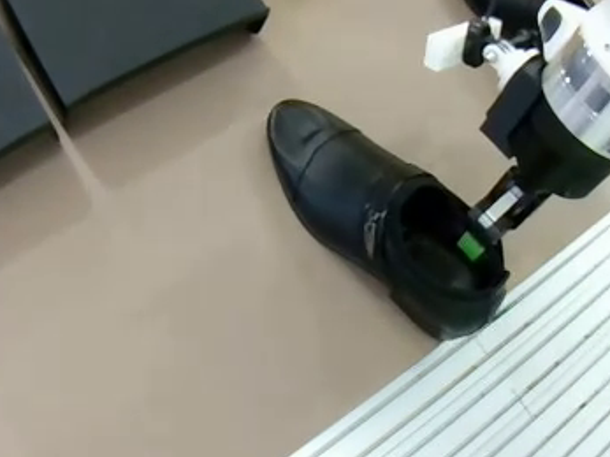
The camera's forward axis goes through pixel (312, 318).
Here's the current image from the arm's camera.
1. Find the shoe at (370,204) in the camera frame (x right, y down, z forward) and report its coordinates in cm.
4.4, -9.2, 50.8
